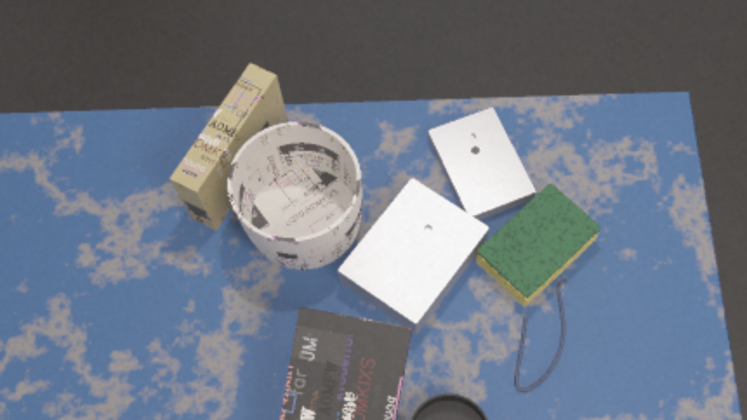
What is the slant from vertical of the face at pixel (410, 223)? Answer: 90°
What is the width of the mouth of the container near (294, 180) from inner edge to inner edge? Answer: 13 cm
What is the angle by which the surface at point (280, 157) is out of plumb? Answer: 4°
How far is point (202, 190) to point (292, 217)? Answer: 11 cm
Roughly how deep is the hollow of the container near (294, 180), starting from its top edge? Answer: 9 cm
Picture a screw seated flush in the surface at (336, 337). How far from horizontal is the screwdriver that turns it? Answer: 66°
